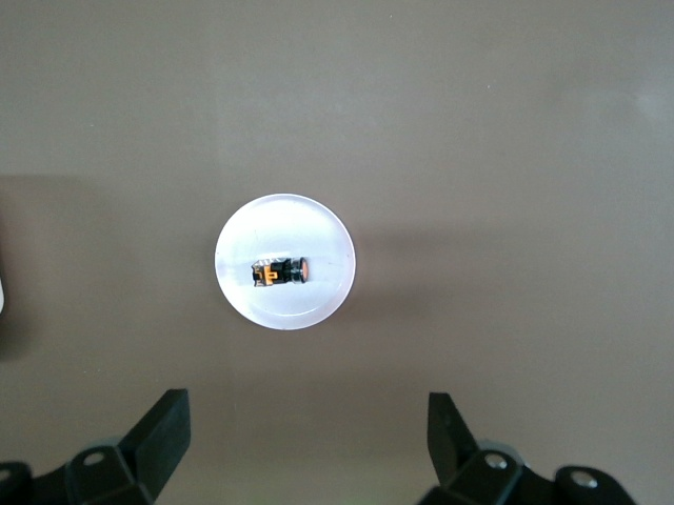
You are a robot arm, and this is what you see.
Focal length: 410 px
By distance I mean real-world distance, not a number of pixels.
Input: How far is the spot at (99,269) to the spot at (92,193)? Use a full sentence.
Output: Between the spot at (99,269) and the spot at (92,193), the distance is 0.105 meters.
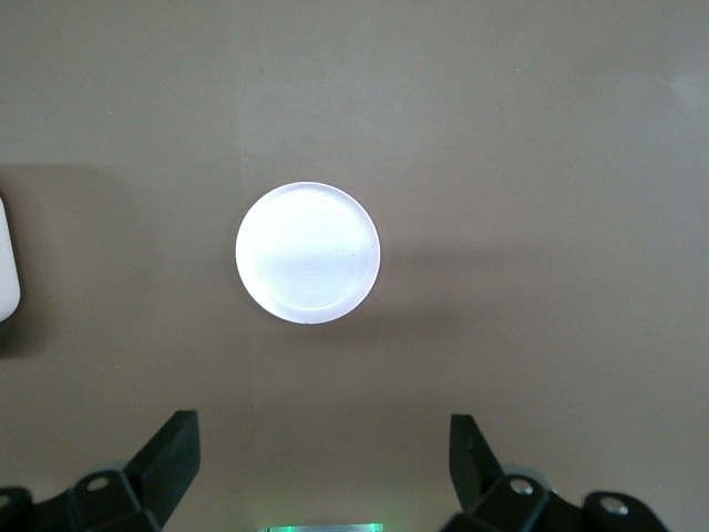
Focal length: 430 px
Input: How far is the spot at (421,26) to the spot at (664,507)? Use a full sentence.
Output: Between the spot at (421,26) and the spot at (664,507), the distance is 0.783 meters.
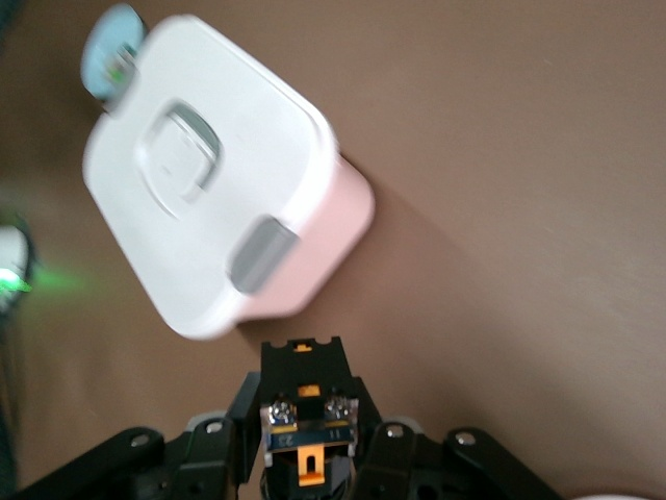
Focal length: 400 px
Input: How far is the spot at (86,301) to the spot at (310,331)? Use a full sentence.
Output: Between the spot at (86,301) and the spot at (310,331), the distance is 0.492 meters.
